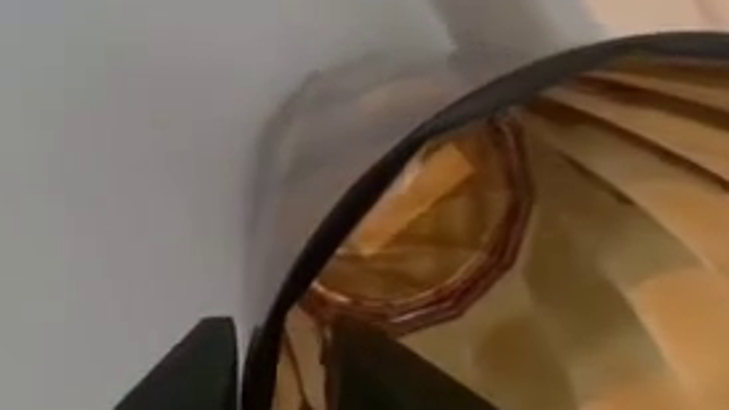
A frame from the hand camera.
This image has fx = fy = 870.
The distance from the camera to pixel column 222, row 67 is 19.5 cm.
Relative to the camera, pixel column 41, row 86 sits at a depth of 18.5 cm.
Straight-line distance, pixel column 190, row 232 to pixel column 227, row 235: 0.9 cm.
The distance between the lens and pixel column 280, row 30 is 19.6 cm.
